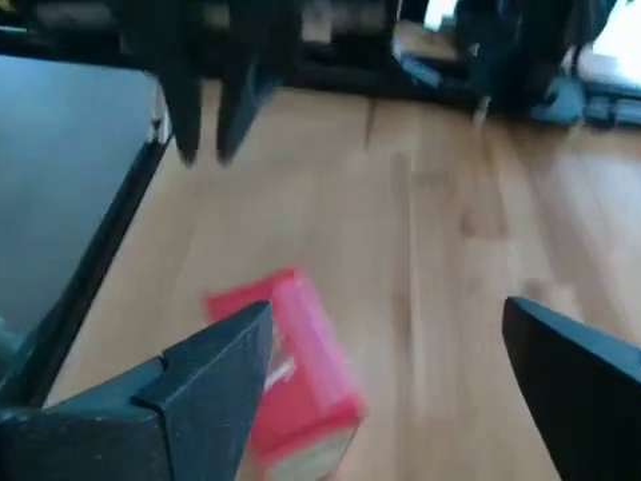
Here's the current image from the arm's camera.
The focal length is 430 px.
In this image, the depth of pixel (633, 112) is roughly 47.2 centimeters.
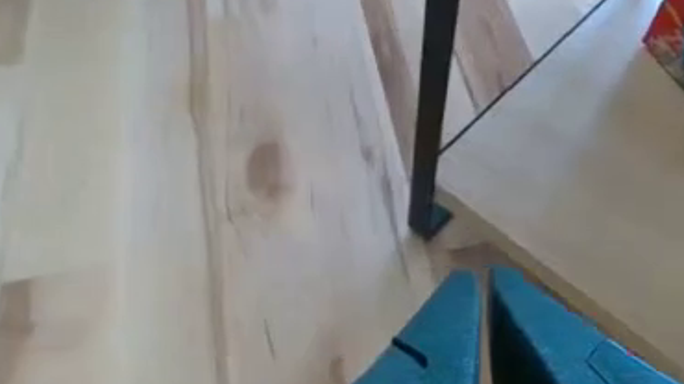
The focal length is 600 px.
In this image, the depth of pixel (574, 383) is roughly 6.1 centimeters.
